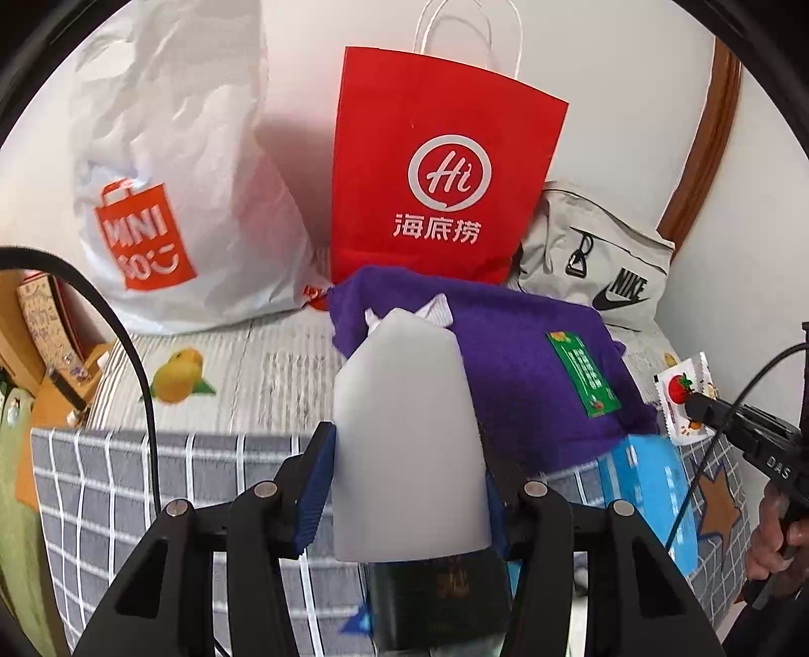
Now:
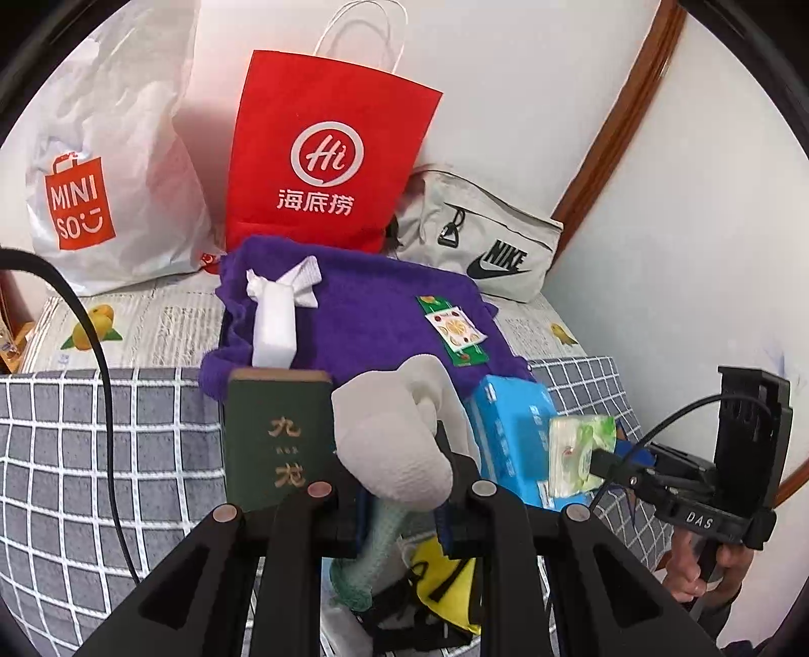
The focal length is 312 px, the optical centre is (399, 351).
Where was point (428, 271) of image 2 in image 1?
[556, 304]
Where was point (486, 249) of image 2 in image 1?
[612, 279]
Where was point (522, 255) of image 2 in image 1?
[643, 283]
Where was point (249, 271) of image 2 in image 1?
[368, 311]
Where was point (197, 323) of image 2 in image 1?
[310, 375]
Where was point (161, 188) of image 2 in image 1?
[251, 217]
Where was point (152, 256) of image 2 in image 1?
[247, 296]
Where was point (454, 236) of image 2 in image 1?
[581, 265]
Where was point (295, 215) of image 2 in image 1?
[415, 243]
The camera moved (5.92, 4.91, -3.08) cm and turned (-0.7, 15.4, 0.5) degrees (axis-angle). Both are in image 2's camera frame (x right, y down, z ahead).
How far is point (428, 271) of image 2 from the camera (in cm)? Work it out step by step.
Same point in image 1: (556, 304)
Lens distortion: too large to triangulate
Depth ≈ 44.4 cm
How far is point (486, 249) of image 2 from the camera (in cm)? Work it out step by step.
Same point in image 1: (612, 279)
Lens distortion: too large to triangulate
Depth ≈ 45.9 cm
